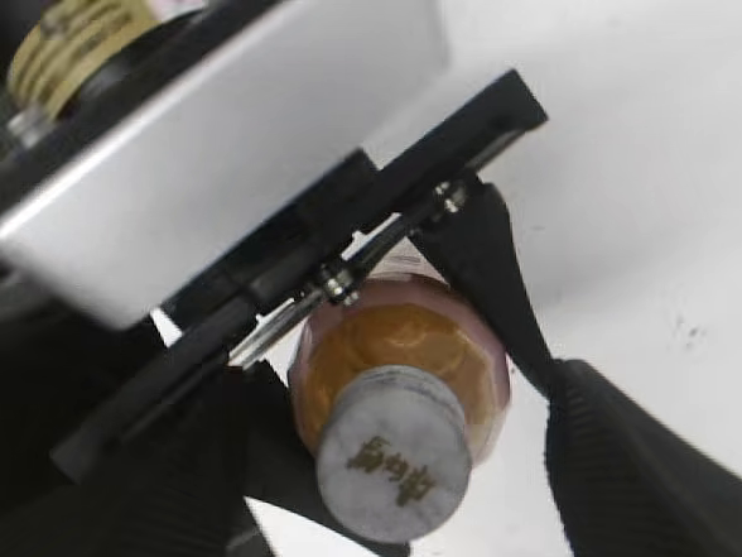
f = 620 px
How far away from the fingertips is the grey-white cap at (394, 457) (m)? about 0.010 meters
